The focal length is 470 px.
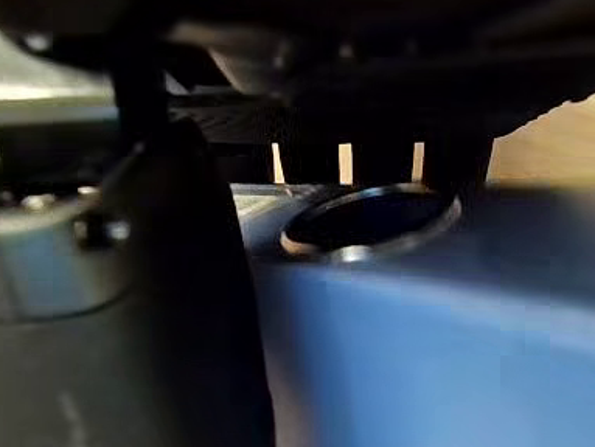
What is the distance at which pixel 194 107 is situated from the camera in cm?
8.0

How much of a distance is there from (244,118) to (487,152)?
6.5 centimetres

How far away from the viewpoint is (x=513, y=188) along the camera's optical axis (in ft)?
0.310

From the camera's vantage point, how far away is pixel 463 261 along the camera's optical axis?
6.1 centimetres

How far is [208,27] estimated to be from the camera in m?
0.051

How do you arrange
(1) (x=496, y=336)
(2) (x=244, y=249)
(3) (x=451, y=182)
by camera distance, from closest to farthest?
1. (1) (x=496, y=336)
2. (2) (x=244, y=249)
3. (3) (x=451, y=182)

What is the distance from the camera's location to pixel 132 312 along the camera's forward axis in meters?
0.054

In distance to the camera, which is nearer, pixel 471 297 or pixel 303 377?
pixel 471 297

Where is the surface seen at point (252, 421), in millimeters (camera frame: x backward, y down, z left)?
(-67, 29, 7)

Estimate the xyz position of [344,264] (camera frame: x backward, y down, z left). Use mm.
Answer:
(-65, 6, -6)

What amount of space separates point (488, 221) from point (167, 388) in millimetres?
57

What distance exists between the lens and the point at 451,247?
6.7 centimetres

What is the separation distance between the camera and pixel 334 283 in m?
0.062

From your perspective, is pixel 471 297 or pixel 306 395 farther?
pixel 306 395

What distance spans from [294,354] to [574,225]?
50 mm

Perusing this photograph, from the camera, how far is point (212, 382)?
61mm
